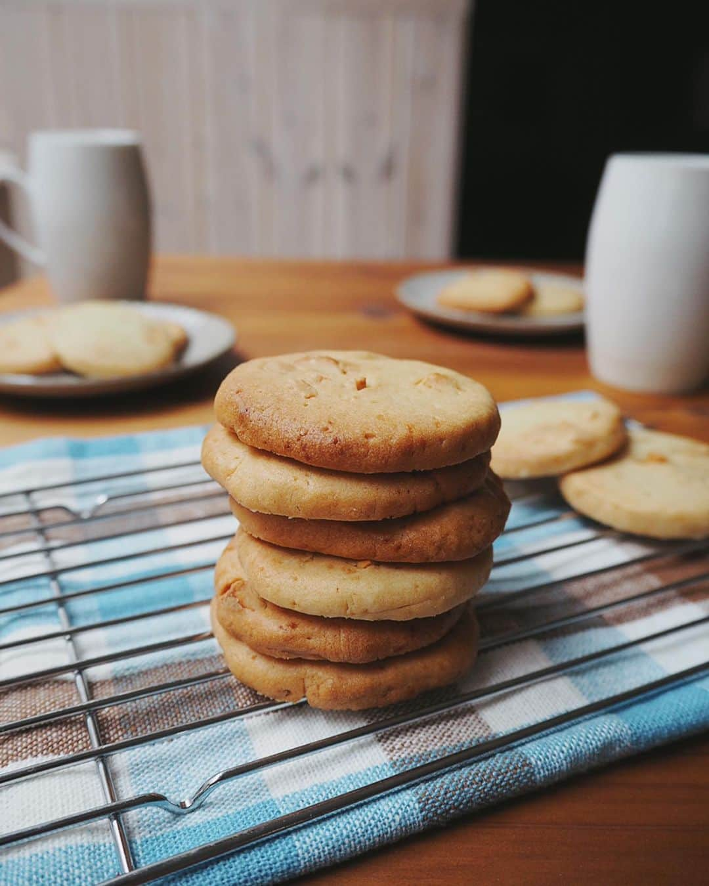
Let me know the depth of the white plate @ (480, 322). I need it in cm. -> 92.5cm
In terms of distance to the camera, which is greater: point (584, 439) or point (411, 582)? -> point (584, 439)
In this picture, how far from the camera is point (69, 722)? I need it in cm. -> 48.9cm
Checking: how far is point (146, 598) from my camera right now? I need it in cm. -> 57.5cm
Give me the direct distance from the white plate @ (480, 322) to point (584, 439). I need it in cm. -> 28.3cm
